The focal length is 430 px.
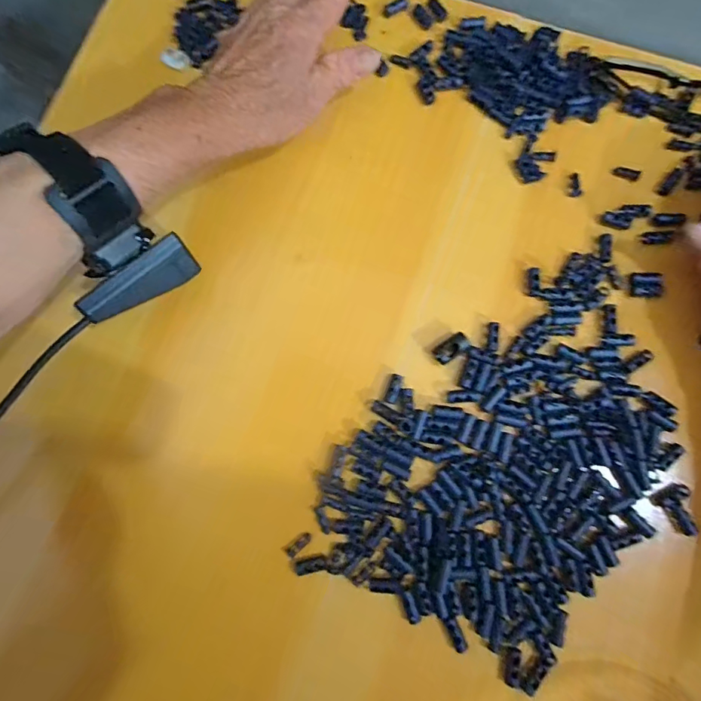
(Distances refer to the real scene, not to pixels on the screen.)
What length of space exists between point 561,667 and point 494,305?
21.4 centimetres

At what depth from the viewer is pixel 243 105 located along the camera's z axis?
0.811ft

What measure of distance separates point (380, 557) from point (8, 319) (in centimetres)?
23.6

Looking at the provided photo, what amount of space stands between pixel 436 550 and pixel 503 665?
0.235 ft

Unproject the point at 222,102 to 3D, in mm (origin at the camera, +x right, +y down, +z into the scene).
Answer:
(-72, -139, 242)

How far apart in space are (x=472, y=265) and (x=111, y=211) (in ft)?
0.706

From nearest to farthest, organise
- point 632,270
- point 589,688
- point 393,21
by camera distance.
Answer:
1. point 589,688
2. point 632,270
3. point 393,21

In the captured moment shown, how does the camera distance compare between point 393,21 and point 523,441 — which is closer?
point 523,441

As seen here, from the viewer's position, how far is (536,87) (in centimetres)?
30.0

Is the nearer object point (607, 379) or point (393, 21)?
point (607, 379)

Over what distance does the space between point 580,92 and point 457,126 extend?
88mm

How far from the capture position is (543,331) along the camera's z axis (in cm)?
27.1

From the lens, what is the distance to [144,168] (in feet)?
0.747

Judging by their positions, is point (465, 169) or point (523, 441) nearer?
point (523, 441)

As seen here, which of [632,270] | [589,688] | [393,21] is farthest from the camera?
[393,21]

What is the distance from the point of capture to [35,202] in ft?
0.651

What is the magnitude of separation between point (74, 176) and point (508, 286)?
0.252 meters

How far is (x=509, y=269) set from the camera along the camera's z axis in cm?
28.6

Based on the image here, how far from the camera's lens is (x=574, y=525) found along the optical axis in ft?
0.831

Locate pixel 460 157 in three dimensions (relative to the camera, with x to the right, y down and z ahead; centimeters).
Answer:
(7.7, -13.4, 30.0)

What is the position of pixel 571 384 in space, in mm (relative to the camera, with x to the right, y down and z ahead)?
(136, 21, 265)

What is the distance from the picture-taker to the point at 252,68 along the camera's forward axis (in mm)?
250

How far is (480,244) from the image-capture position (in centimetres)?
29.1
